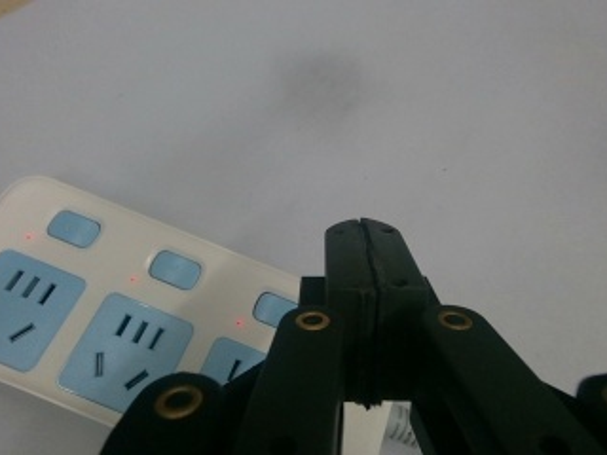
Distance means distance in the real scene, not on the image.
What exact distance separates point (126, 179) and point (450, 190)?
166mm

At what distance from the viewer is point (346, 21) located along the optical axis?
265mm

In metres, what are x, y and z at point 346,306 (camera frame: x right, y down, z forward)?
(0.008, 0.015, 0.079)

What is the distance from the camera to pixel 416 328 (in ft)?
0.247

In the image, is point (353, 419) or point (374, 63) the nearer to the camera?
point (353, 419)

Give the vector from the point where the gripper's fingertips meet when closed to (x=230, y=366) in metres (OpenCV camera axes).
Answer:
(-0.040, 0.042, 0.032)

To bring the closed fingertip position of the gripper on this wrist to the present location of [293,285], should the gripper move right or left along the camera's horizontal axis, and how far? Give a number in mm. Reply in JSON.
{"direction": "left", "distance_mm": 19}

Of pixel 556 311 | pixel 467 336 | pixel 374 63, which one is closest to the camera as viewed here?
pixel 467 336

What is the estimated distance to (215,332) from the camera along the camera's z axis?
0.148m

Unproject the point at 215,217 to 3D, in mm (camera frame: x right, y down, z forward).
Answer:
(-42, -5, 197)

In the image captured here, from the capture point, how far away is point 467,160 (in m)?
0.228

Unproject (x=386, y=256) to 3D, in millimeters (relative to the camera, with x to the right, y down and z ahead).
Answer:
(18, 6, 90)

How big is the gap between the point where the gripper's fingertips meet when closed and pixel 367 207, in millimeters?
99

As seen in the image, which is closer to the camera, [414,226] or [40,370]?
[40,370]

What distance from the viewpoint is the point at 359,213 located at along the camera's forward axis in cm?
20.6

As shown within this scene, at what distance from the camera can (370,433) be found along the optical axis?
0.139 metres

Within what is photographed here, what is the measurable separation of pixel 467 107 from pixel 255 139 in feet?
0.428

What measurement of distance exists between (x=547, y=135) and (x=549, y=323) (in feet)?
0.386

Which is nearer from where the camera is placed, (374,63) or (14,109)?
(14,109)

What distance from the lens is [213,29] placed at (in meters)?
0.249

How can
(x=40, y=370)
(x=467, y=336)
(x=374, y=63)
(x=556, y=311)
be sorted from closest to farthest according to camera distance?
(x=467, y=336) → (x=40, y=370) → (x=556, y=311) → (x=374, y=63)

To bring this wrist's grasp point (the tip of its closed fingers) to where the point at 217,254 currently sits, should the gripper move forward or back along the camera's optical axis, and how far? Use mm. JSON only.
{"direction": "forward", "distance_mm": 49}

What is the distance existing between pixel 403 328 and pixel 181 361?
92 mm

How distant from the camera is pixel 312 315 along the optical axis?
0.242ft

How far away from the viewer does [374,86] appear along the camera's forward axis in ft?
0.800

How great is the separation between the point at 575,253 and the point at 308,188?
0.145 m

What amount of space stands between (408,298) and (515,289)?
5.77 inches
